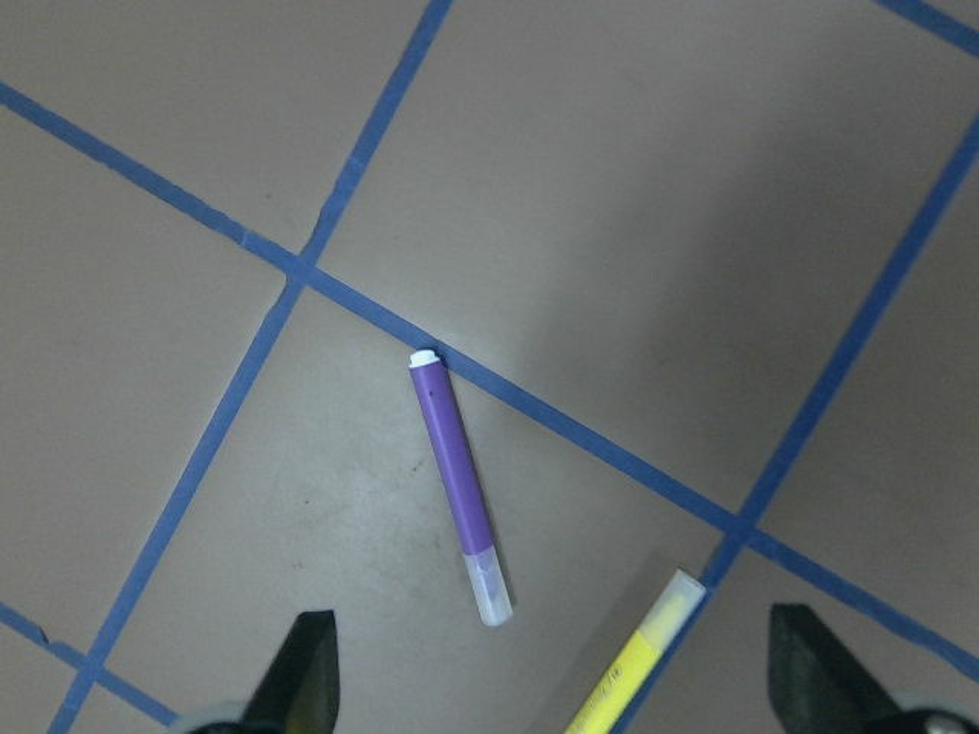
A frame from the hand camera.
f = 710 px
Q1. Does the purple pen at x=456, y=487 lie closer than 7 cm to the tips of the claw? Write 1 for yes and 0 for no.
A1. 0

